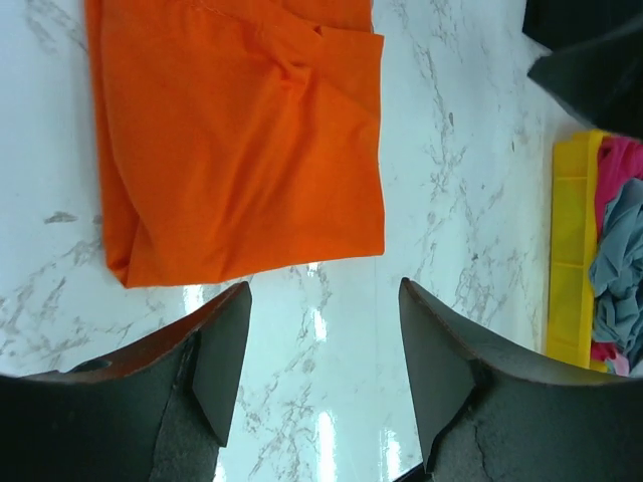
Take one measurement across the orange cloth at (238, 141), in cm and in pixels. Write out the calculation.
True size ≈ 20.1 cm
Edge pixels: (97, 143), (378, 141)
Size in the image = √((378 − 97)² + (143 − 141)²) = 281 px
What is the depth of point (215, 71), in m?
0.243
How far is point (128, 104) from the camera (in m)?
0.225
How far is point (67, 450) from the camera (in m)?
0.050
